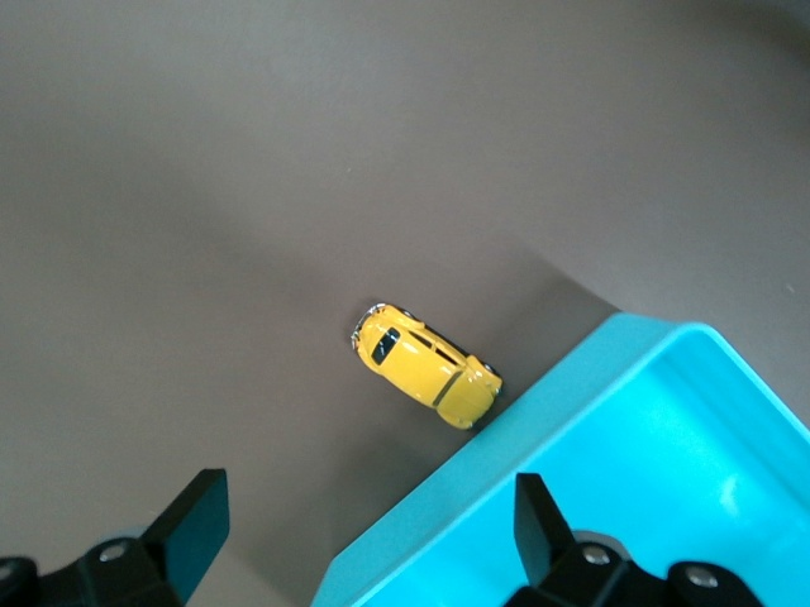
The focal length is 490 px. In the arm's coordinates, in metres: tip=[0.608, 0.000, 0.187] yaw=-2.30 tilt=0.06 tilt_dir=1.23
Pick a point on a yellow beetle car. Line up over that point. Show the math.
Yellow beetle car: pixel (398, 347)
Spot straight below the gripper: (403, 360)
Gap right in the image ≈ -0.004 m
Gap up in the image ≈ 0.009 m
Image right, in the arm's axes = (cos(yaw), sin(yaw)) = (cos(-2.30), sin(-2.30)) = (-0.666, -0.746)
Image up, in the arm's axes = (-sin(yaw), cos(yaw)) = (0.746, -0.666)
Move = gap right · image right + gap up · image up = -0.004 · (-0.666, -0.746) + 0.009 · (0.746, -0.666) = (0.009, -0.003) m
Target = tip + move = (0.608, 0.000) + (0.009, -0.003) = (0.617, -0.003) m
Distance to move = √(0.009² + (-0.003)²) = 0.009 m
Lined up before the move (within 0.02 m)? 0.009 < 0.02, so yes
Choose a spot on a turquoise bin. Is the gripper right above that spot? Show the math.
Turquoise bin: pixel (662, 445)
Spot straight below the gripper: (403, 360)
Gap right in the image ≈ 0.188 m
Gap up in the image ≈ -0.072 m
Image right, in the arm's axes = (cos(yaw), sin(yaw)) = (cos(-2.30), sin(-2.30)) = (-0.666, -0.746)
Image up, in the arm's axes = (-sin(yaw), cos(yaw)) = (0.746, -0.666)
Move = gap right · image right + gap up · image up = 0.188 · (-0.666, -0.746) + (-0.072) · (0.746, -0.666) = (-0.179, -0.092) m
Target = tip + move = (0.608, 0.000) + (-0.179, -0.092) = (0.429, -0.092) m
Distance to move = √((-0.179)² + (-0.092)²) = 0.201 m
Lined up (within 0.02 m)? 0.201 ≥ 0.02, so no
